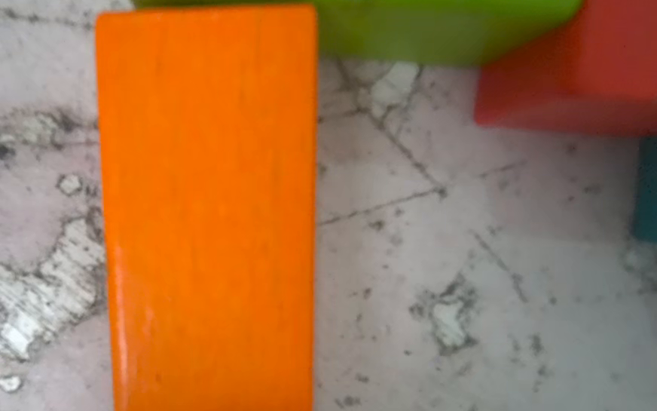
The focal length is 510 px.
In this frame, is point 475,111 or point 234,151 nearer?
point 234,151

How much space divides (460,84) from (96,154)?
70 mm

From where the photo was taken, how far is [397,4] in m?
0.075

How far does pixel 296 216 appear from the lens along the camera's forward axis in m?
0.071

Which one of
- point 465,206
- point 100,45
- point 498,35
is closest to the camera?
point 100,45

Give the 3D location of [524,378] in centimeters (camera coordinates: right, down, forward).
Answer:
(3.8, 3.3, 11.1)

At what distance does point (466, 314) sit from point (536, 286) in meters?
0.014

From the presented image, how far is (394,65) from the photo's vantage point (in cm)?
10.4

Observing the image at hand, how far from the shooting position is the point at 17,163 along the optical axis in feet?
0.297

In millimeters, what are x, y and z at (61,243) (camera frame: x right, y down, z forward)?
(-53, 7, 92)

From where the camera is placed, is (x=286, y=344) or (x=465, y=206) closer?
(x=286, y=344)

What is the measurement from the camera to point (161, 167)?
0.067m

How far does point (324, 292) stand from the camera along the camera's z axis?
103 millimetres

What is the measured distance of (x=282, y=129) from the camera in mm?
70

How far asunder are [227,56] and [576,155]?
7.3cm

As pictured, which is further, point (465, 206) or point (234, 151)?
point (465, 206)

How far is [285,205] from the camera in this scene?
2.78 inches

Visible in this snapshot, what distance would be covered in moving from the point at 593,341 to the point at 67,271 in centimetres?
10.6

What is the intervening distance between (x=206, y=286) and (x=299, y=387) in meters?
0.019

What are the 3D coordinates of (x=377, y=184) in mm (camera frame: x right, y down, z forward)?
(8, -3, 104)

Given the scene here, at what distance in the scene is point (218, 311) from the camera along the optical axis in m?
0.069

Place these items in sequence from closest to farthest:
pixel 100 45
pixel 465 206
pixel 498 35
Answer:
pixel 100 45 < pixel 498 35 < pixel 465 206
